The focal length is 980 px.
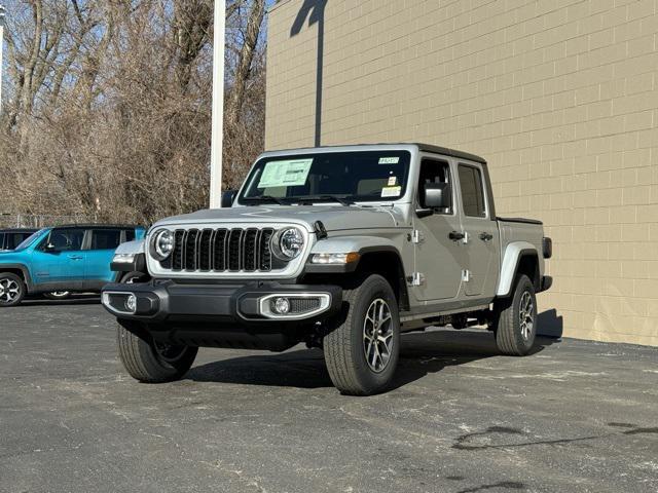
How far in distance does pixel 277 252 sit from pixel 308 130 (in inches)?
493

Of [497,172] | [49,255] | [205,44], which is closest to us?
[497,172]

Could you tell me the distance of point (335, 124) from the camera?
18.7m

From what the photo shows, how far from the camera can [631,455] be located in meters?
5.67

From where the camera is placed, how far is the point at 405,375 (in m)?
8.97

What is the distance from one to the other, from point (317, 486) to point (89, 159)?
26754 mm

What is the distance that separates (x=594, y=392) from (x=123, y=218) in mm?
23030

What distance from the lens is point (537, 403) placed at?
24.5 ft

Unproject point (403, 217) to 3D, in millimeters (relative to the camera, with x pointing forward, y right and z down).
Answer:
(8172, 625, -246)

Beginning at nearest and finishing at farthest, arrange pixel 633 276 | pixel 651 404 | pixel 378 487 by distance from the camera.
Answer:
pixel 378 487 → pixel 651 404 → pixel 633 276

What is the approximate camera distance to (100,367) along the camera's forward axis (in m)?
9.48

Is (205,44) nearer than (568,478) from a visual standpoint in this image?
No

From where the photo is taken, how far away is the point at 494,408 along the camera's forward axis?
716cm

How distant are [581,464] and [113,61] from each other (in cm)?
2575

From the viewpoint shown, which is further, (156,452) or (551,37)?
(551,37)

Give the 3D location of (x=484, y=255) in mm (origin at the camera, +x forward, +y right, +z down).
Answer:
(9773, 1561, 88)

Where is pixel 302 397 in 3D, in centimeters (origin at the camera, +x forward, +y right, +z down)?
(755, -20, 117)

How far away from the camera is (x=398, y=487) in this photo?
193 inches

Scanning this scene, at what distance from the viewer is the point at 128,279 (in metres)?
8.39

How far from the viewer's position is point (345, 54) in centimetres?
1850

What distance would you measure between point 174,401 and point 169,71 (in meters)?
22.8

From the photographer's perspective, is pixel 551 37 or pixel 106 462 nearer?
pixel 106 462

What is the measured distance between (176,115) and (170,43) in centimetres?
248
